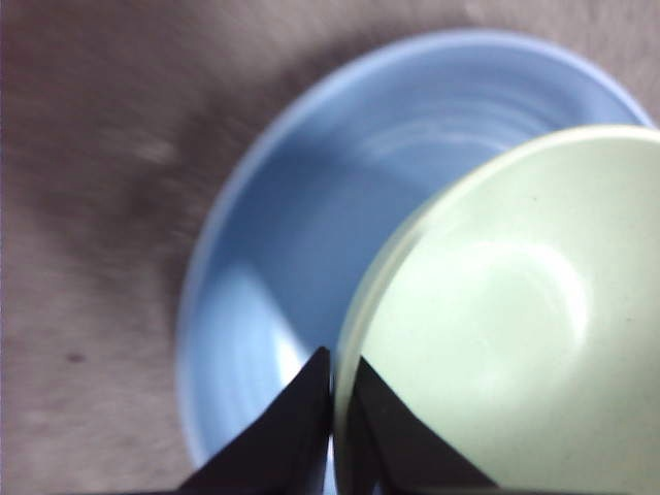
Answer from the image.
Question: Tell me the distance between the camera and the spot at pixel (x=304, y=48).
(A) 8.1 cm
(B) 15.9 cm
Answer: B

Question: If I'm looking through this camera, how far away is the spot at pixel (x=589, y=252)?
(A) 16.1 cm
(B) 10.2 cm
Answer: A

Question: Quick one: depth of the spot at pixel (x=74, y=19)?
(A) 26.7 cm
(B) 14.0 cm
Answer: B

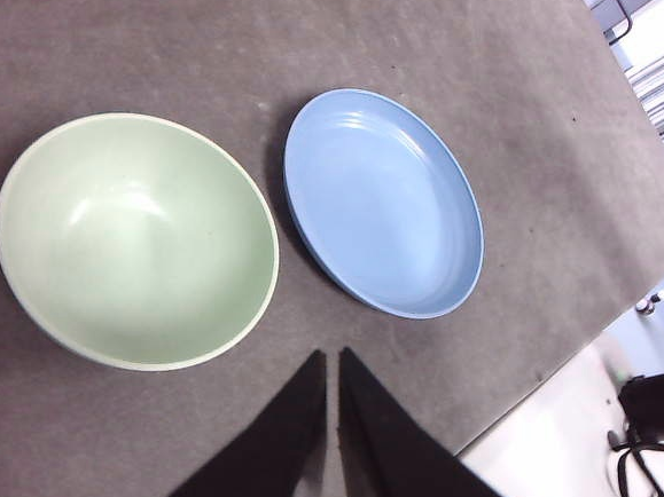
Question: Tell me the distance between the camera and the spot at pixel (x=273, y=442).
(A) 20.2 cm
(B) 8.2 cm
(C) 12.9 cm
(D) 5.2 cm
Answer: B

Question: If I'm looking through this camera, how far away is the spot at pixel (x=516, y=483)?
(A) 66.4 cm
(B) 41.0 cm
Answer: B

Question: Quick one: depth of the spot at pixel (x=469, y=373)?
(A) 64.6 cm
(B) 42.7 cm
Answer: B

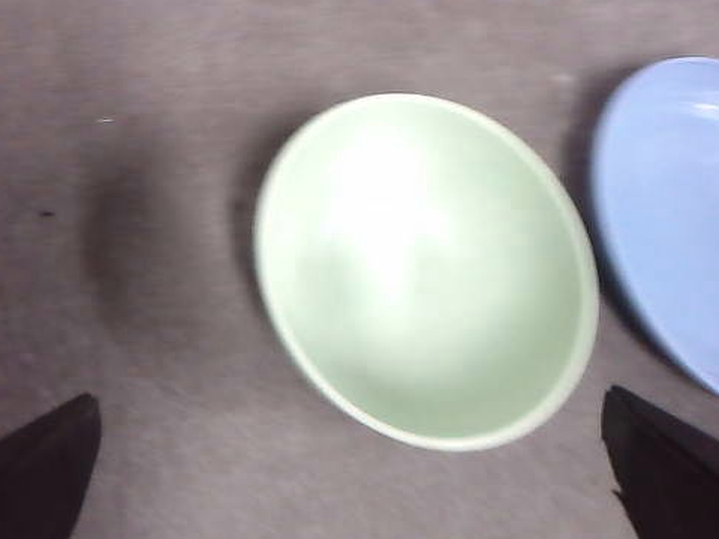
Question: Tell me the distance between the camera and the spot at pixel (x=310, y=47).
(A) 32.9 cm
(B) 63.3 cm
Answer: A

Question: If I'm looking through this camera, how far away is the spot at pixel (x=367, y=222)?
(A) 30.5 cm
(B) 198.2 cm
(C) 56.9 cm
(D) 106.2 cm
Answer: A

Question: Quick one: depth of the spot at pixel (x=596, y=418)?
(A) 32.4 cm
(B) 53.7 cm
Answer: A

